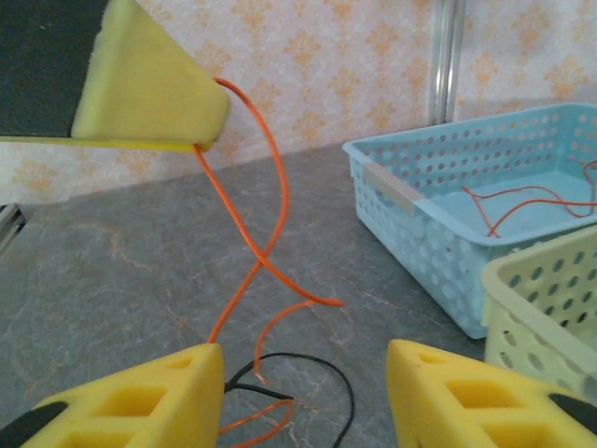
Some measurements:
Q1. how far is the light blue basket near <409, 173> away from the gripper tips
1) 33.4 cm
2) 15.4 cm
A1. 1

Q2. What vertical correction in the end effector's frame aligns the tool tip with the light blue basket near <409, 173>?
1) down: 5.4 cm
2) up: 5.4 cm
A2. 1

